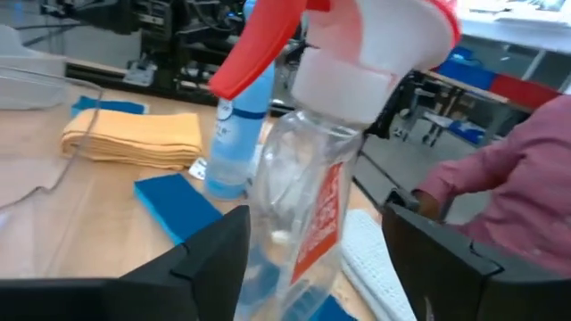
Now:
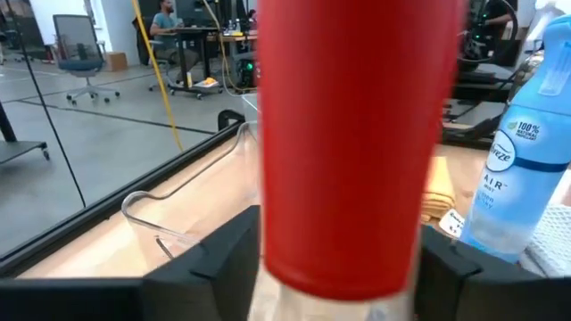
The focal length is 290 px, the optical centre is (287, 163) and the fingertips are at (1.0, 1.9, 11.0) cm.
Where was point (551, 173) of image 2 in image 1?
[255, 120]
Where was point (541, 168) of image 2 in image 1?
[249, 116]
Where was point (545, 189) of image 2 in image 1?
[253, 132]
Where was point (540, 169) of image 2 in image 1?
[248, 117]
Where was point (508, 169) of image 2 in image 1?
[229, 118]
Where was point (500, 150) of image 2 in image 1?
[223, 102]
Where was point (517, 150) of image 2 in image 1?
[234, 102]
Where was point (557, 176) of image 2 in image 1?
[259, 122]
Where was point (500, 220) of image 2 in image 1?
[229, 160]
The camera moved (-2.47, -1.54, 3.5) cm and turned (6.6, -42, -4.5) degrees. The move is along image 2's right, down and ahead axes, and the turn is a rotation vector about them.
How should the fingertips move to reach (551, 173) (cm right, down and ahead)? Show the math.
In image 1: (255, 120)
Lens distortion: too large to triangulate
Estimated depth ≈ 25.1 cm
Right of the camera ≈ 23.2 cm
Down from the camera ≈ 0.9 cm
From the fingertips = (right, down, depth) - fingertips = (23.2, 0.9, 25.1) - (1.0, 1.9, 11.0) = (22.2, -1.0, 14.1) cm
Between the fingers? no
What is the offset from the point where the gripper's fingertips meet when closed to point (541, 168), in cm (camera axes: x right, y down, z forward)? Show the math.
In image 1: (249, 116)
Lens distortion: too large to triangulate
Estimated depth ≈ 25.0 cm
Right of the camera ≈ 22.2 cm
Down from the camera ≈ 0.5 cm
From the fingertips = (right, down, depth) - fingertips = (22.2, 0.5, 25.0) - (1.0, 1.9, 11.0) = (21.2, -1.4, 14.0) cm
Between the fingers? no
